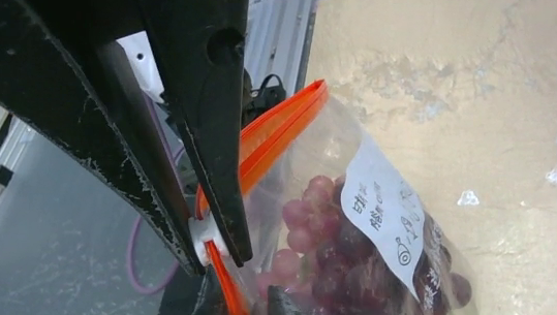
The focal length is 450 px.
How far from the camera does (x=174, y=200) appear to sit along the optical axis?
4.68 inches

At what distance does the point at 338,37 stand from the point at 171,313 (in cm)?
39.3

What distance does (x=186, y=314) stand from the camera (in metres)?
0.441

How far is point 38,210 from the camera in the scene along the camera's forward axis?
0.654 m

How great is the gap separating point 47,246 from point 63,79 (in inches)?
23.86

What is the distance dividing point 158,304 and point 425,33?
0.426m

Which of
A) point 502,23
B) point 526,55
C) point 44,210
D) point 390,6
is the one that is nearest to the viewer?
point 526,55

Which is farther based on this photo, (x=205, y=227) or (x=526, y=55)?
(x=526, y=55)

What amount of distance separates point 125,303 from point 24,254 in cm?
23.1

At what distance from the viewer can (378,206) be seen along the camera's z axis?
0.215 metres

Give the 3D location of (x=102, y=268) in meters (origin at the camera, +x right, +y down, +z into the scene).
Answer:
(-0.215, 0.135, 0.530)

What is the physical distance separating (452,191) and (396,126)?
0.318 feet

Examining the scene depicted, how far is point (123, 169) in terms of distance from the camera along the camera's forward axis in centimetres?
10.3

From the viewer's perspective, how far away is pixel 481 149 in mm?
420

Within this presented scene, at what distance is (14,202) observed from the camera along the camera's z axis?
692mm

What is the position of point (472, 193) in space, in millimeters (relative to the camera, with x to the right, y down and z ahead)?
(170, 32, 399)

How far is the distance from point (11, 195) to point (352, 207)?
27.30 inches

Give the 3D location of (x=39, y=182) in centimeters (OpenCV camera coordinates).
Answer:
(-38.2, 4.0, 69.5)

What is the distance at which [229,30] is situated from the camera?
0.279 ft

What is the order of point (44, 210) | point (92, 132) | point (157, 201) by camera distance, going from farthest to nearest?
point (44, 210) → point (157, 201) → point (92, 132)

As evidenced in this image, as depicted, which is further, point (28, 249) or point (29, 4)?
point (28, 249)

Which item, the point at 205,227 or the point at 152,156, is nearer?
the point at 152,156

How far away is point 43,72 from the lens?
0.253 ft
